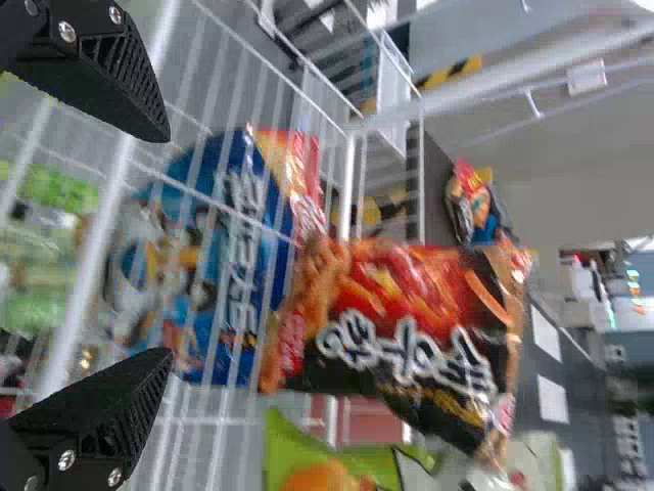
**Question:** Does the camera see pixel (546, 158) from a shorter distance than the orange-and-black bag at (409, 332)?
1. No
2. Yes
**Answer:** 1.

